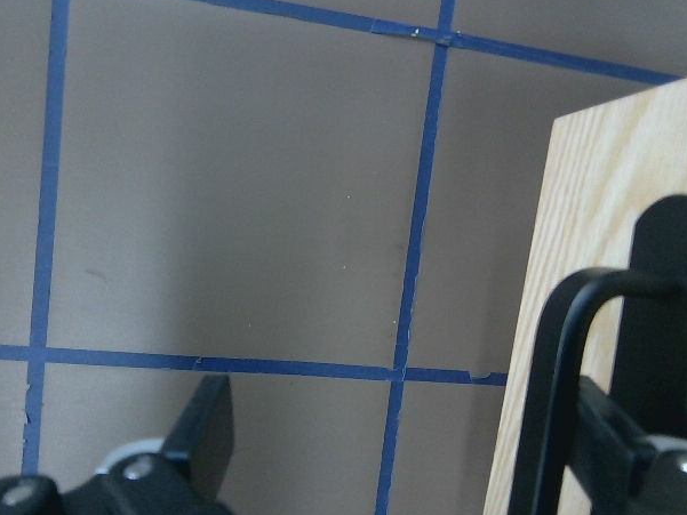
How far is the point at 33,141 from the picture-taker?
0.328 m

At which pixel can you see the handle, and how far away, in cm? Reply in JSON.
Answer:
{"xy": [557, 376], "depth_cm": 12.9}

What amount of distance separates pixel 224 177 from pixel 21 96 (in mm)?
127

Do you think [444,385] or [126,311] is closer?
[126,311]

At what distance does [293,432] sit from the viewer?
370 millimetres

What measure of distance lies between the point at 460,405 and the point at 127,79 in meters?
0.313

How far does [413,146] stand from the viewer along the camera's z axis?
36.3 centimetres

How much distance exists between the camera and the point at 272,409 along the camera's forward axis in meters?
0.367

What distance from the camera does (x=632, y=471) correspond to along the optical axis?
10.5 centimetres

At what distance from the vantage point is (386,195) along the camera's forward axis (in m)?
0.364

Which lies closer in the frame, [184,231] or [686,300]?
[686,300]

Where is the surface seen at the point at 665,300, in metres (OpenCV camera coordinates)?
(0.089, 0.012, 0.145)

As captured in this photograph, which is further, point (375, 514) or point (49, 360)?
point (375, 514)

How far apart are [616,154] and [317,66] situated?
0.697 feet

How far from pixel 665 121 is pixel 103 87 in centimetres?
30.4

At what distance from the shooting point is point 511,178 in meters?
0.376

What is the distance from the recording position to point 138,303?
0.346 meters

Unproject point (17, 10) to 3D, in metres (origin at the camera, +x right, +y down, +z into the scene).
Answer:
(-0.193, -0.146, 0.319)
